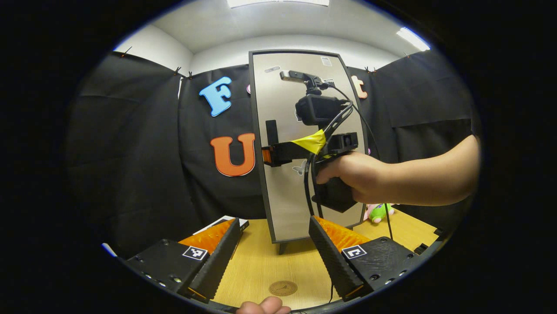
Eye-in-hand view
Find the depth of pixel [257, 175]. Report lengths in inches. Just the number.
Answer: 33.3
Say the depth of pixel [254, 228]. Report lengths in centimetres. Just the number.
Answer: 69.1
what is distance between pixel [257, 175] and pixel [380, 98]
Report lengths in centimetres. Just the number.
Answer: 122.6
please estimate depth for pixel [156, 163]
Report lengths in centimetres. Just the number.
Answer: 59.1
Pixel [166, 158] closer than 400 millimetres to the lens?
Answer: No.
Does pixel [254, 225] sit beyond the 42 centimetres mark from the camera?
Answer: Yes.
